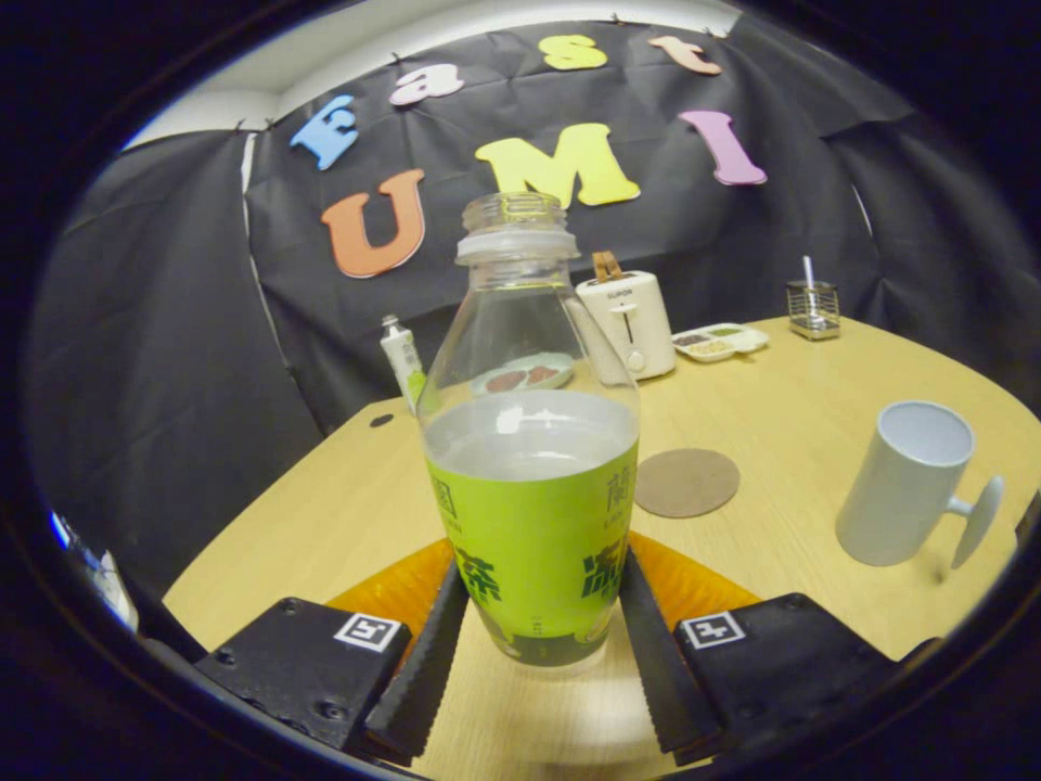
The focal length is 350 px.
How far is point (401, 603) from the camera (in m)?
0.083
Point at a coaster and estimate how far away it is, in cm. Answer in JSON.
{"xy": [689, 478], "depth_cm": 27.1}
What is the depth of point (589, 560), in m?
0.093
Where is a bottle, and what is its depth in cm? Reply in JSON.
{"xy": [529, 397], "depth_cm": 8.5}
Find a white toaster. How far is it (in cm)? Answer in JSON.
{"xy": [620, 299], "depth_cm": 46.1}
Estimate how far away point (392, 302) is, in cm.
73.0
